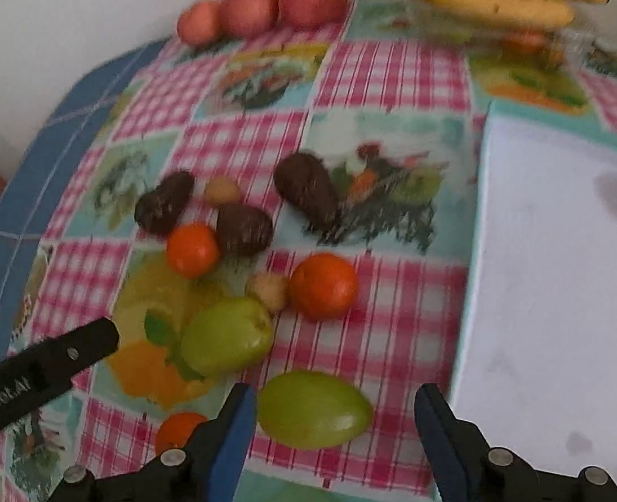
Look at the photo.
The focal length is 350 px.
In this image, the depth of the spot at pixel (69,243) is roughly two hundred eighty-three millimetres.
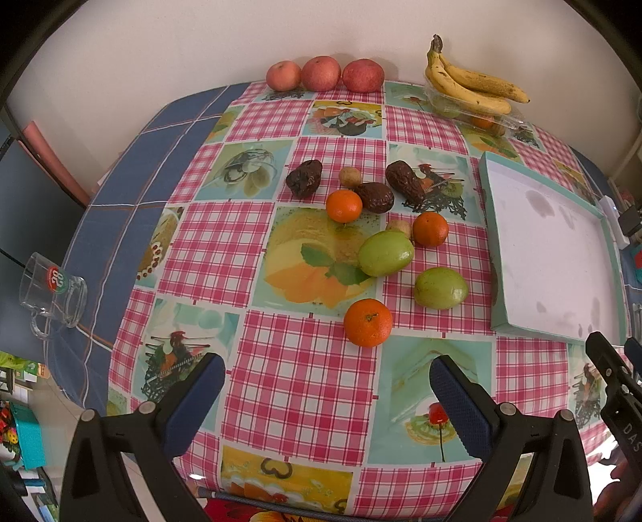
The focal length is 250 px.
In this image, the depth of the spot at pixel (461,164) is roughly two hundred seventy-two millimetres.
